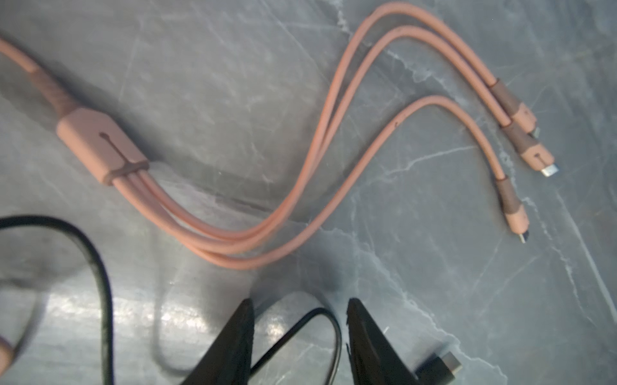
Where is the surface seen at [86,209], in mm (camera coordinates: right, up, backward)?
(-80, -8, -80)

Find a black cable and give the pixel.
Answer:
(338,335)

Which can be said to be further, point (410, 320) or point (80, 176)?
point (410, 320)

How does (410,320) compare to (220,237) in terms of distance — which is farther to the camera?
(410,320)

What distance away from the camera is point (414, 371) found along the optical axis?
12.3 cm

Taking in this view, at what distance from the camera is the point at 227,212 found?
0.295 feet

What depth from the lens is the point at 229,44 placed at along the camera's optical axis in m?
0.08

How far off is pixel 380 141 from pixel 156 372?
13.5 centimetres

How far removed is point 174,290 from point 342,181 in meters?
0.08

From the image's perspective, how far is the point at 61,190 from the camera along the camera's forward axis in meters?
0.08

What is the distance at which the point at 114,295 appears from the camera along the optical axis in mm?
86

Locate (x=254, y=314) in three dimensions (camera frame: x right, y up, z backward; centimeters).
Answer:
(-2.1, -5.1, -9.4)

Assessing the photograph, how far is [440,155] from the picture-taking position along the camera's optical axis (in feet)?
0.35

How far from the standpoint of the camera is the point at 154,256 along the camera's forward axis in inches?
3.42

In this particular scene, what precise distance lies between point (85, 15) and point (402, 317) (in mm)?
179

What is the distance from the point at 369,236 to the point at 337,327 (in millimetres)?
46

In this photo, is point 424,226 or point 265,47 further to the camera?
point 424,226

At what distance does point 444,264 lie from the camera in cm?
11.7
